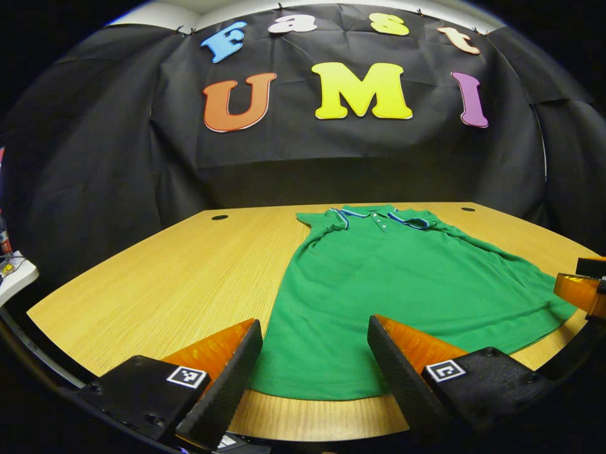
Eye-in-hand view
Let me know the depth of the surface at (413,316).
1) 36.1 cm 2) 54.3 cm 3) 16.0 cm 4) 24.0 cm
3
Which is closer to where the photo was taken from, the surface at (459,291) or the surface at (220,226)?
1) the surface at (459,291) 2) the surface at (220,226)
1
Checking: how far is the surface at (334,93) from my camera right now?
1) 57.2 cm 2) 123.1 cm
1
